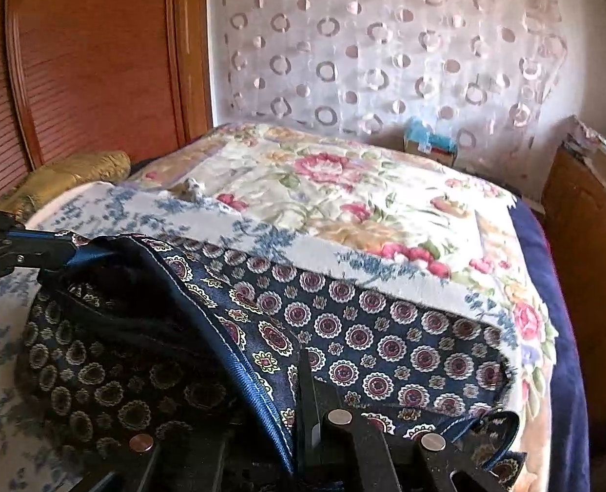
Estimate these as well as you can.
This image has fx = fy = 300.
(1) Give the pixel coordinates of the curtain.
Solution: <387, 47>
